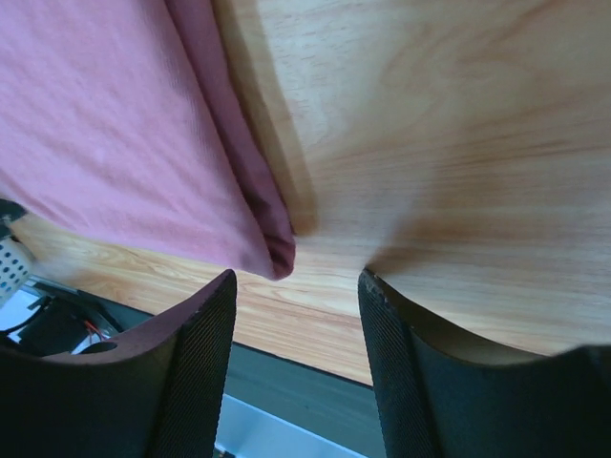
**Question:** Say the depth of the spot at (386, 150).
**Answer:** It's about 10.4 cm away.

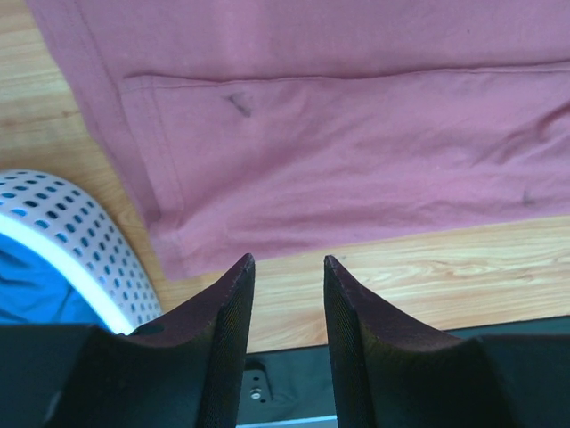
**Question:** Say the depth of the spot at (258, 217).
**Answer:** It's about 26.7 cm away.

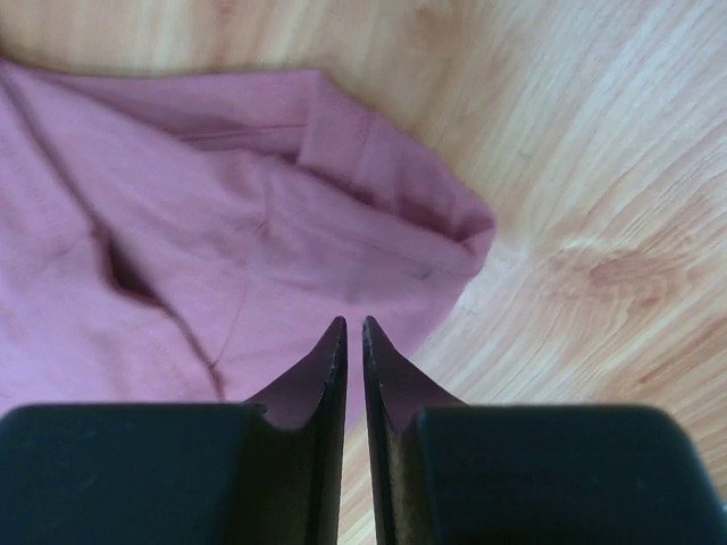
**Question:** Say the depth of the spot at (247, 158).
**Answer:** It's about 14.5 cm away.

